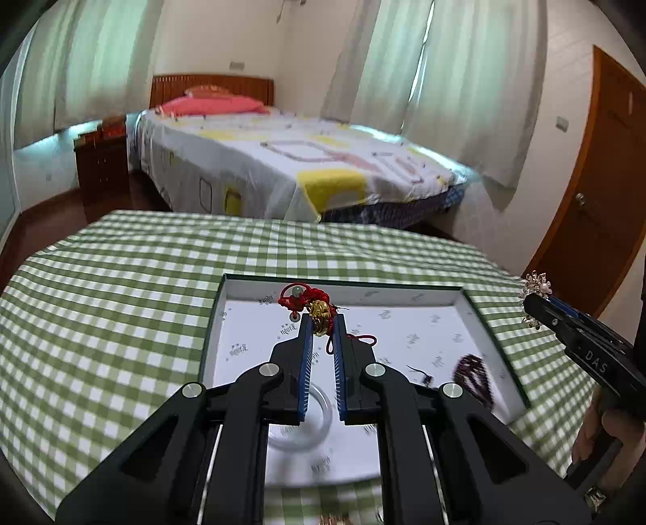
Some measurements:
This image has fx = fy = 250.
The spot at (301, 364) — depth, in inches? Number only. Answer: 3.1
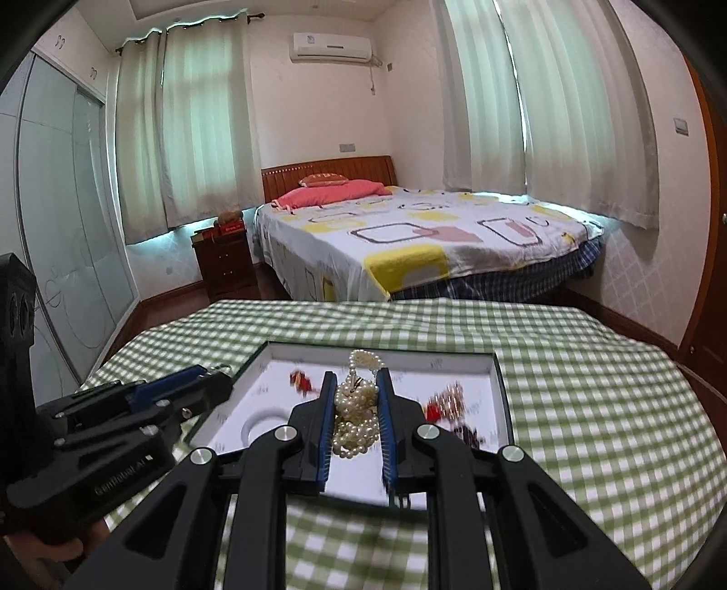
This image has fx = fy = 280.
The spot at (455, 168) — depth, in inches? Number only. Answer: 72.5
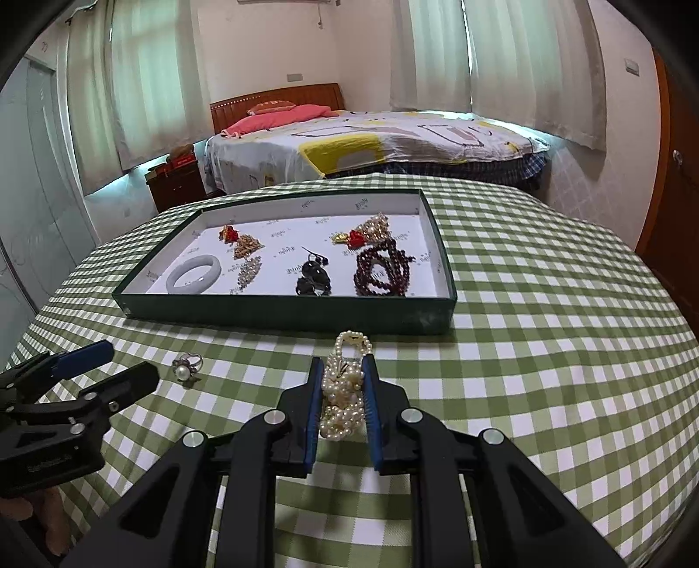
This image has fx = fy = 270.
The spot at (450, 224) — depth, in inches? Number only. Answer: 11.9
